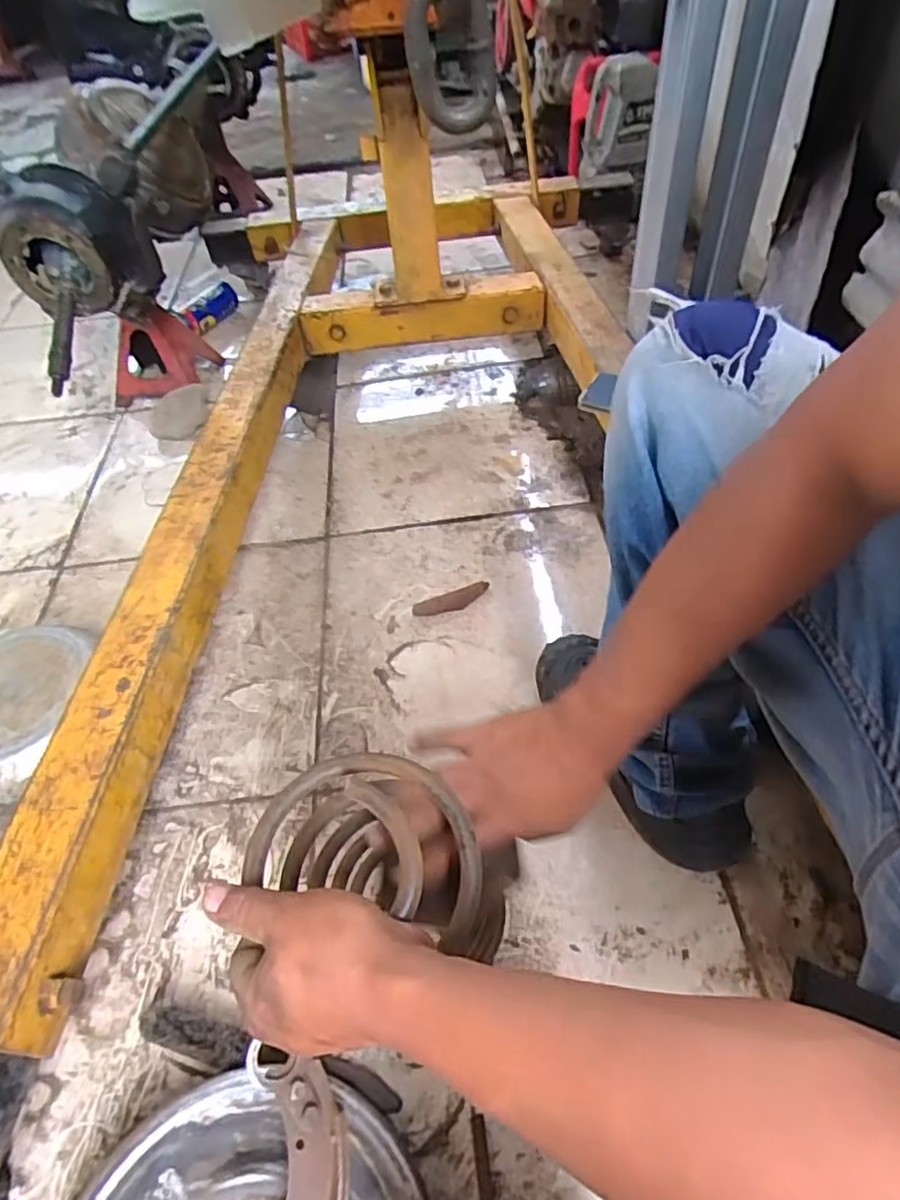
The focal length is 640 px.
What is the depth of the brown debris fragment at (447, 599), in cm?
85.6
